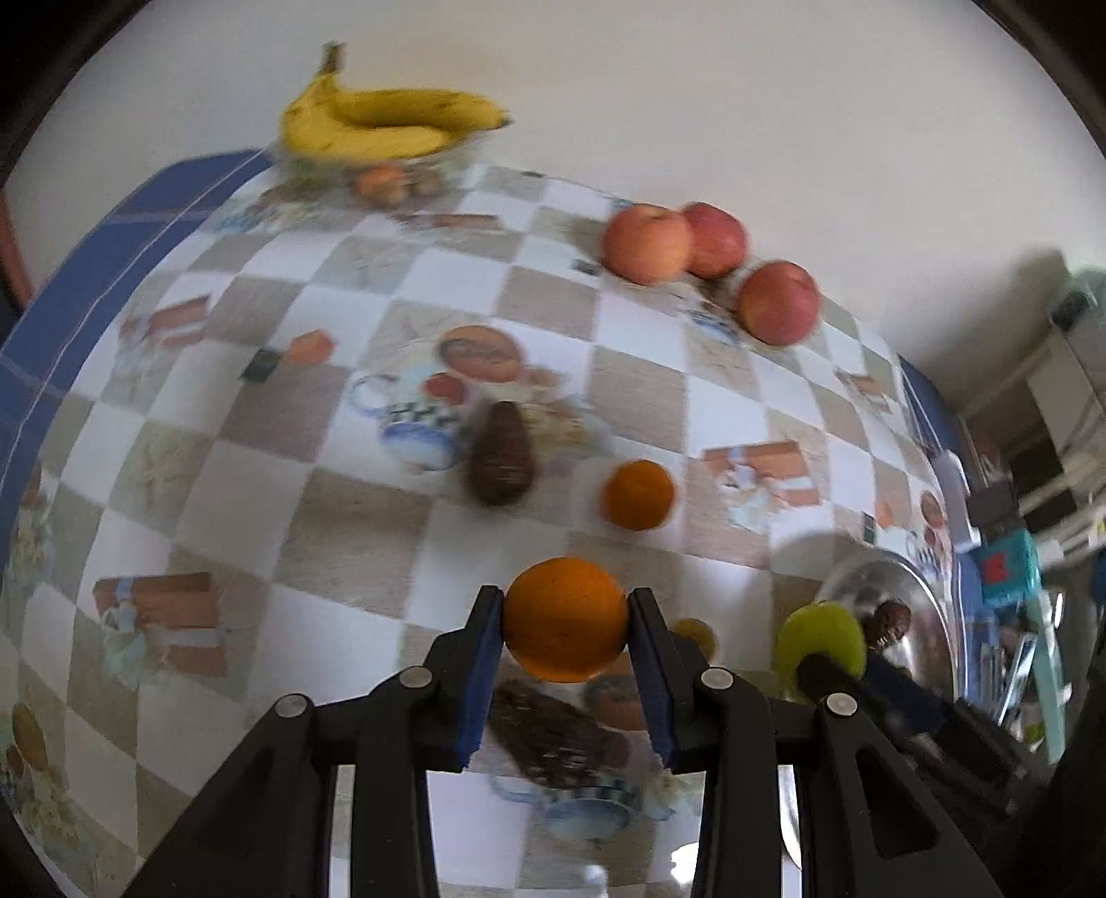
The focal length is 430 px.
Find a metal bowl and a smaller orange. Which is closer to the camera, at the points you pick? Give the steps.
Metal bowl: at (869, 578), depth ≈ 23.8 cm
Smaller orange: at (639, 494), depth ≈ 20.0 cm
Comparison: 20.0 < 23.8
Answer: smaller orange
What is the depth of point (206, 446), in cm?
17.0
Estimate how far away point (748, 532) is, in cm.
24.2
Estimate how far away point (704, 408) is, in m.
0.266
